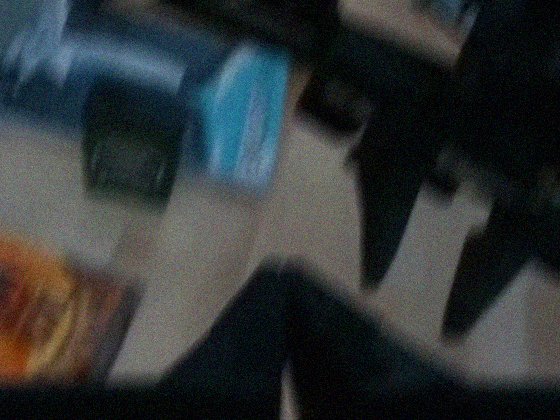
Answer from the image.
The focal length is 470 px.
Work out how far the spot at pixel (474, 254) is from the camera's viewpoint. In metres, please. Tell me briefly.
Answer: Roughly 0.251 m from the viewpoint.
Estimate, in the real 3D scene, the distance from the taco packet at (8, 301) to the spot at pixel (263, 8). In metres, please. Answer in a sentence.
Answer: It's about 0.341 m.
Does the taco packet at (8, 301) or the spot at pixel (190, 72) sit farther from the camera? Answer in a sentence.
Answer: The farther one is the spot at pixel (190, 72).
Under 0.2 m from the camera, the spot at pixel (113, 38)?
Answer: No
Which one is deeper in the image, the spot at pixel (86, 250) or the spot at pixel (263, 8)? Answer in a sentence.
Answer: The spot at pixel (263, 8), it's more distant.
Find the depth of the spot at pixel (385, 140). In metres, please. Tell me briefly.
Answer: Roughly 0.228 m.
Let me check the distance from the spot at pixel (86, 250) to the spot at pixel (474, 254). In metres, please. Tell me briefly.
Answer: Straight line: 0.228 m.
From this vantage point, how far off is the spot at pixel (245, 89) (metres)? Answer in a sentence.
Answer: The depth is 0.397 m.
